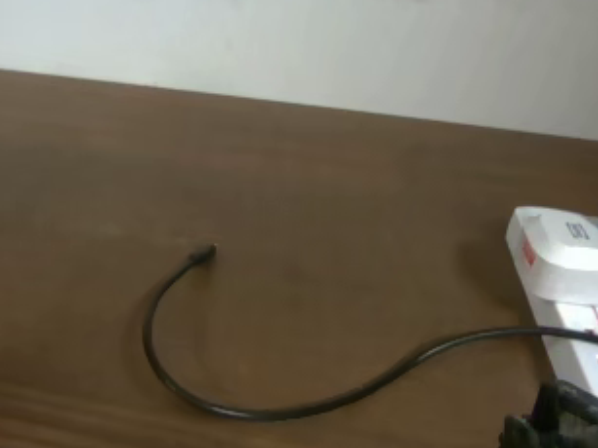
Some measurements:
Input: Estimate depth: the spot at (36, 37). No need to be exact. Reply in plain English.
Output: The depth is 593 millimetres.
Input: Estimate depth: the spot at (94, 411). No need to be exact. Reply in plain English.
Output: The depth is 292 millimetres.
Input: Estimate depth: the spot at (445, 269). No need to be exact. Reply in plain English.
Output: The depth is 424 millimetres.
Input: Estimate depth: the spot at (454, 396). No need to be exact. Reply in plain English.
Output: The depth is 333 millimetres.
Input: Estimate depth: the spot at (470, 328). No need to be exact. Reply in plain English.
Output: The depth is 380 millimetres.
